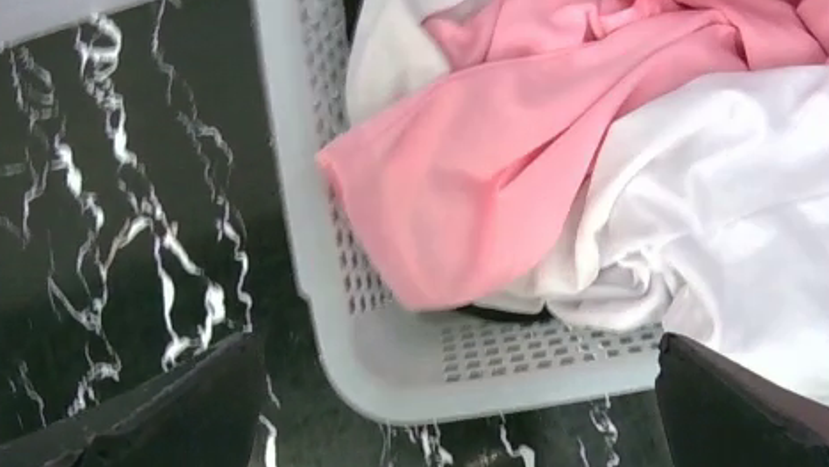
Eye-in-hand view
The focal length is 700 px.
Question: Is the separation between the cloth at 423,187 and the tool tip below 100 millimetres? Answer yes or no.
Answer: no

